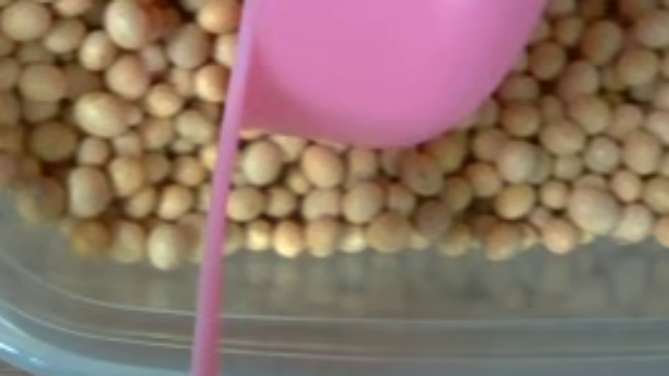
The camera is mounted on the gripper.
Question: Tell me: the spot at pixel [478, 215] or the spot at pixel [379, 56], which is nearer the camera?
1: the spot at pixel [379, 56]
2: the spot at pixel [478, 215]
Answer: 1

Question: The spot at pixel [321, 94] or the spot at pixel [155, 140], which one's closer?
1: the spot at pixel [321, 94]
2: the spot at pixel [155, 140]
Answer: 1

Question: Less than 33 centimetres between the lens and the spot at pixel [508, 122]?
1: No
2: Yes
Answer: 2

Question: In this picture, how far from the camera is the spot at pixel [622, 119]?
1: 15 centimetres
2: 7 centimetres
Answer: 1

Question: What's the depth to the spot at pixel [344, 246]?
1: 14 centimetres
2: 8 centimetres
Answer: 1

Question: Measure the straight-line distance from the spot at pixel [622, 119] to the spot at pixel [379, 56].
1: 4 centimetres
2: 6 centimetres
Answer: 2

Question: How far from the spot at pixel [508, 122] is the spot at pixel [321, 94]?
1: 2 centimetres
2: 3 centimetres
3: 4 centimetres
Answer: 3

